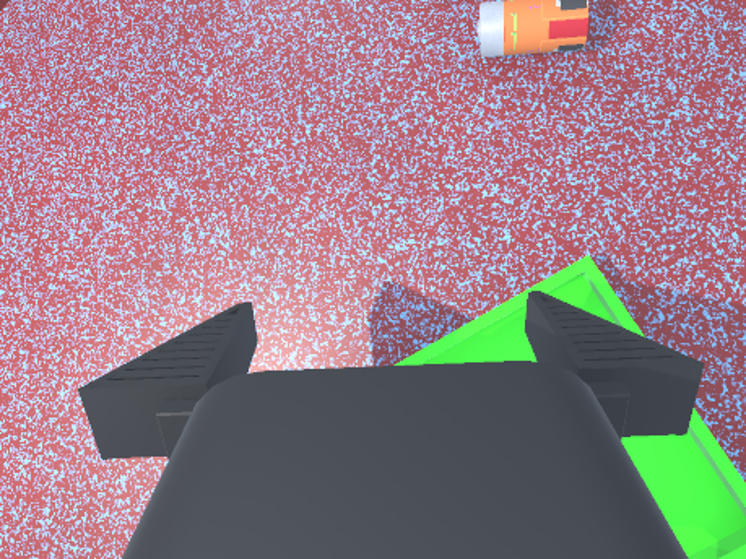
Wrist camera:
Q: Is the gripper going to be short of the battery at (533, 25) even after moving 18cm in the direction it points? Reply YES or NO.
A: NO
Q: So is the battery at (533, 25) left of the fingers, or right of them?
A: The battery at (533, 25) lies to the gripper's right.
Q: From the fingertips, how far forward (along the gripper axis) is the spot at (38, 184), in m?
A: Along the gripper's pointing direction, the spot at (38, 184) lies ahead of the fingertips by 0.133m.
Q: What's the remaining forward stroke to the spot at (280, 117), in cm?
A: The approach-axis offset between the TCP and the spot at (280, 117) is 12.0cm.
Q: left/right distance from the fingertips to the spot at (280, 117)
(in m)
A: Laterally, the spot at (280, 117) lies away from the gripper tips by 0.060m left.
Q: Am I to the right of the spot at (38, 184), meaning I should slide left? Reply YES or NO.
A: YES
